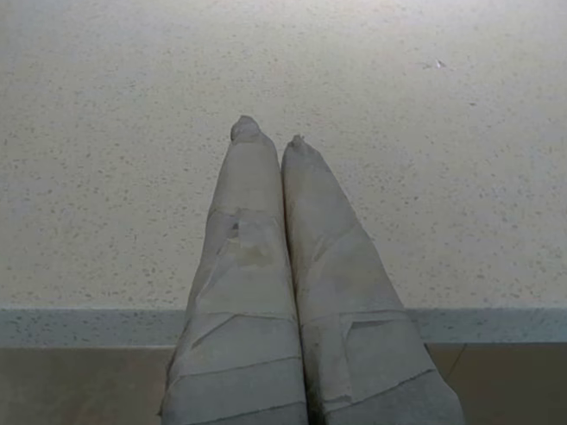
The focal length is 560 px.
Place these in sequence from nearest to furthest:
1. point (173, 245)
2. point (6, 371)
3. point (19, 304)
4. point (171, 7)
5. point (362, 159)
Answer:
point (19, 304) → point (173, 245) → point (362, 159) → point (171, 7) → point (6, 371)

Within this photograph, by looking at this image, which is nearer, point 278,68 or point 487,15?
point 278,68

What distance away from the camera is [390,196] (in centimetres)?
41.9

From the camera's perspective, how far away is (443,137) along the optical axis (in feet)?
1.58

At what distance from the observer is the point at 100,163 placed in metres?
0.41

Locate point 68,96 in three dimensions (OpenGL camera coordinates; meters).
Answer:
(-0.188, 0.102, -0.470)

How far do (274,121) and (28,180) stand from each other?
0.20 metres

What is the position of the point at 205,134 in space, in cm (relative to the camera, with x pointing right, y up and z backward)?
(-6.4, 6.4, -45.1)

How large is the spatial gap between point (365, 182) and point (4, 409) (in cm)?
106.2

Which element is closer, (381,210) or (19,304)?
(19,304)

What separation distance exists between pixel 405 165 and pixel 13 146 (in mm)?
307

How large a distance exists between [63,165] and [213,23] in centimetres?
27.0

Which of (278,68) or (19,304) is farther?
(278,68)

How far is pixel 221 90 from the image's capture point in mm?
501

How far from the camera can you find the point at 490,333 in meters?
0.37

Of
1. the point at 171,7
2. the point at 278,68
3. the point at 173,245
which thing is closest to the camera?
the point at 173,245

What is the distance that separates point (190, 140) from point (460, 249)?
0.22 meters

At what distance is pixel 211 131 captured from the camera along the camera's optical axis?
454mm

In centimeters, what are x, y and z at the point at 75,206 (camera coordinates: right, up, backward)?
(-14.5, 0.4, -37.6)

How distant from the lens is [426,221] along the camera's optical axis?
0.40 m

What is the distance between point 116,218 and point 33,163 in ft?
0.30

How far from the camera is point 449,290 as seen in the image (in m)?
0.36

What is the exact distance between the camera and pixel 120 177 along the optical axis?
0.40 m
